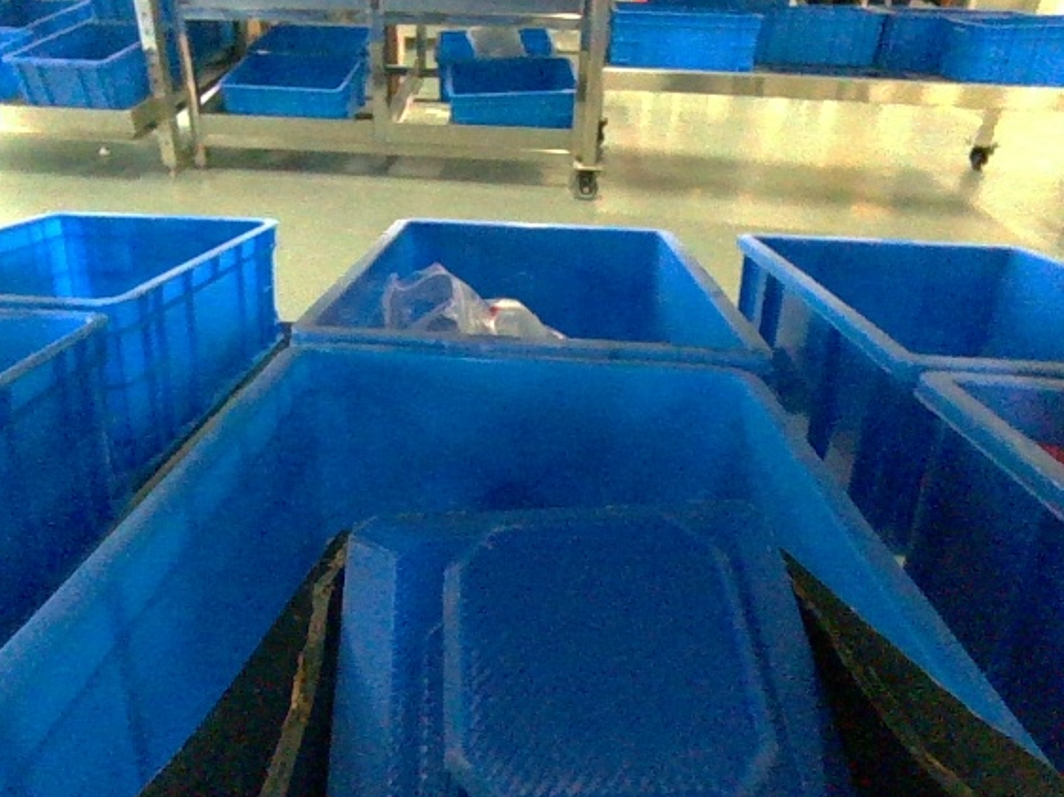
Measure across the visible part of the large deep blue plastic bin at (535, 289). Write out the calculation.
True span ≈ 34.5 cm
Opposite edges: (343, 277), (730, 303)
Apparent span = sqrt((730 - 343)^2 + (303 - 277)^2) = 388 px
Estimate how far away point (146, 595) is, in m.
0.311
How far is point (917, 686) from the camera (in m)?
0.066
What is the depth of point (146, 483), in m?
0.680
